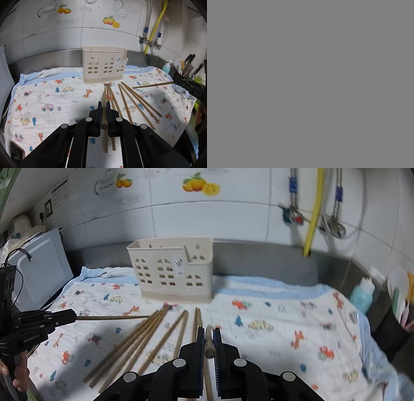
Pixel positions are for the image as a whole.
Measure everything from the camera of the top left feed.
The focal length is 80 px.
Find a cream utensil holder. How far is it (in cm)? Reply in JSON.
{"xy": [103, 67], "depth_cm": 30.6}
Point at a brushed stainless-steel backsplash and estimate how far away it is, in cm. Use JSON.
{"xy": [45, 60], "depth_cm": 30.0}
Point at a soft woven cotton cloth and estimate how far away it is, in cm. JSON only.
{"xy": [52, 98], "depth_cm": 24.0}
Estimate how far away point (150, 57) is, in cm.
54.6
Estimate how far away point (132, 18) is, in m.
0.326
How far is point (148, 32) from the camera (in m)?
0.412
